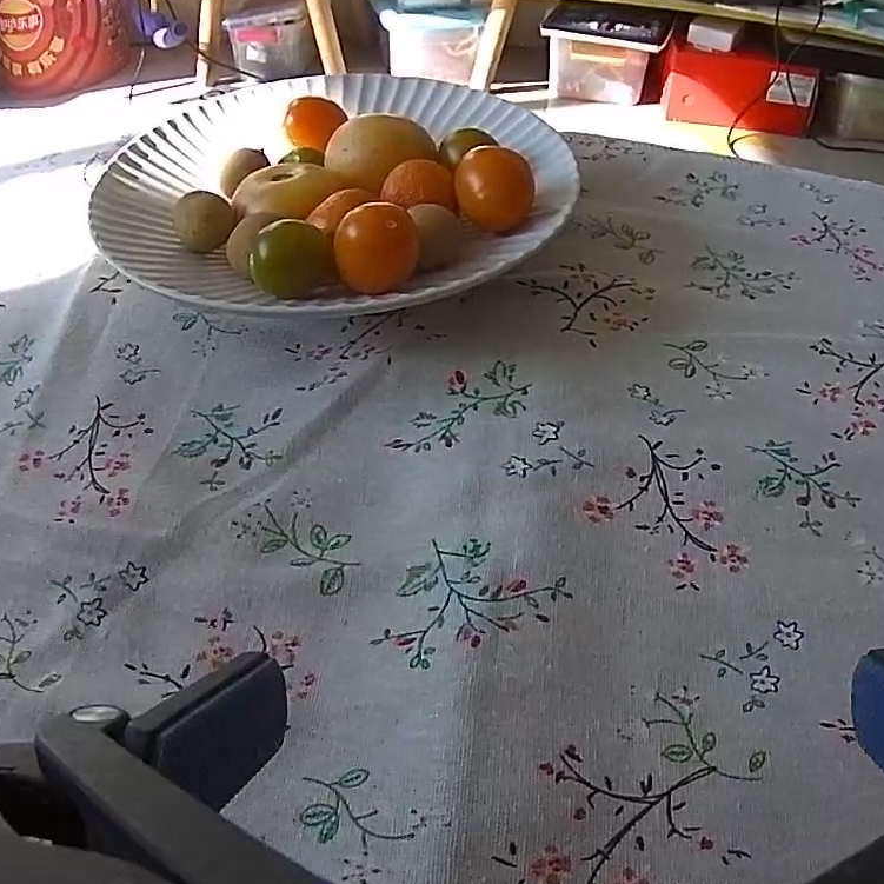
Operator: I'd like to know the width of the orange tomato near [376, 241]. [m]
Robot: 0.029 metres, roughly.
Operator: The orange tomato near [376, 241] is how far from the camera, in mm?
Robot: Looks like 283 millimetres.
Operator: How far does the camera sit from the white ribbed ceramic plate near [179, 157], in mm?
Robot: That's 362 millimetres.
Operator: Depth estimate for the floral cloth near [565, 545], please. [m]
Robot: Roughly 0.260 metres.
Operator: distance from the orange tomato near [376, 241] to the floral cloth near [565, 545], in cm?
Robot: Best guess: 11.9 centimetres.
